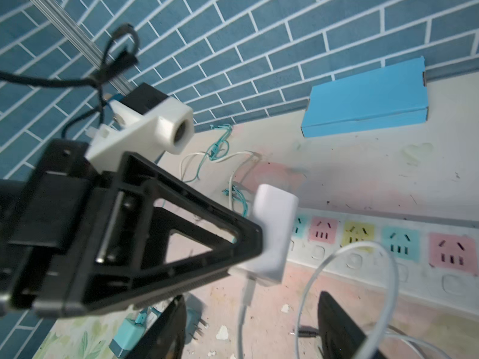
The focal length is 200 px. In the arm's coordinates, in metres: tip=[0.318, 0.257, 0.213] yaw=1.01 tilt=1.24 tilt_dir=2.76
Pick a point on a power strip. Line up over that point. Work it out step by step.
Power strip: pixel (464, 263)
Where the gripper would land: (333, 348)
Gap right in the picture ≈ 0.142 m
Gap up in the picture ≈ 0.054 m
Picture right, in the arm's axes = (cos(yaw), sin(yaw)) = (cos(1.01), sin(1.01)) = (0.532, 0.847)
Picture up, in the arm's axes = (-sin(yaw), cos(yaw)) = (-0.847, 0.532)
Move = gap right × picture right + gap up × picture up = 0.142 × (0.532, 0.847) + 0.054 × (-0.847, 0.532) = (0.030, 0.149) m
Target = tip + move = (0.318, 0.257) + (0.030, 0.149) = (0.348, 0.406) m
Length of the move = √(0.030² + 0.149²) = 0.152 m
Lined up already (within 0.02 m)? 0.152 ≥ 0.02, so no
